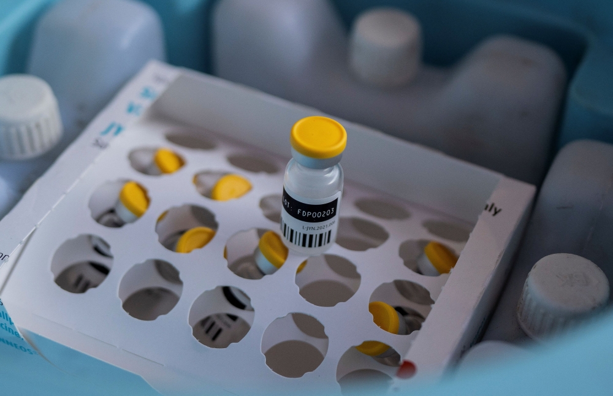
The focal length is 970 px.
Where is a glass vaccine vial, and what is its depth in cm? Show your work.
Location: (312, 186)
Endpoints: (305, 254), (320, 117)
Apparent size = √((320 - 305)² + (254 - 117)²) = 138 px
Physical size ≈ 3.6 cm
Depth = focal length · physical size / apparent size = 970 · 3.6 / 138 = 25.3 cm
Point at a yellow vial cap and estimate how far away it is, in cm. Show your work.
Location: (318, 137)
Endpoints: (290, 134), (346, 140)
Apparent size = √((346 - 290)² + (140 - 134)²) = 56 px
Physical size ≈ 1.4 cm
Depth = focal length · physical size / apparent size = 970 · 1.4 / 56 = 24.2 cm
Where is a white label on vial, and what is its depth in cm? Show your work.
Location: (309, 220)
Endpoints: (281, 220), (338, 220)
Apparent size = 338 - 281 = 57 px
Physical size ≈ 1.5 cm
Depth = focal length · physical size / apparent size = 970 · 1.5 / 57 = 25.5 cm
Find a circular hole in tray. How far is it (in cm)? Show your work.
Location: (405, 302)
Endpoints: (380, 285), (426, 317)
Apparent size = √((426 - 380)² + (317 - 285)²) = 56 px
Physical size ≈ 1.6 cm
Depth = focal length · physical size / apparent size = 970 · 1.6 / 56 = 27.7 cm
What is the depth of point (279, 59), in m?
0.341
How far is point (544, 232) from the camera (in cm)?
27.1
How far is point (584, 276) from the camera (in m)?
0.241
